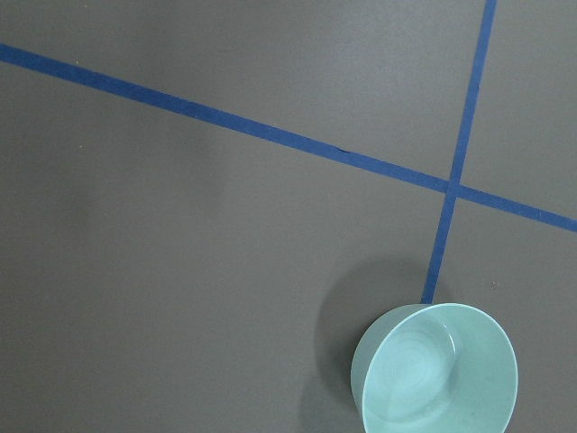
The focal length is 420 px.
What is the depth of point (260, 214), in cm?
28.6
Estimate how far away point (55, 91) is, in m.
0.25
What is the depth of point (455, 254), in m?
0.32
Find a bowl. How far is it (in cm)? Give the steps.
Position in the image: (434, 370)
Edges: (352, 368), (517, 368)
Size in the image = 517 - 352 = 165 px
Actual size: about 11.3 cm
Depth = focal length * actual size / size in the image = 420 * 11.3 / 165 = 28.8 cm
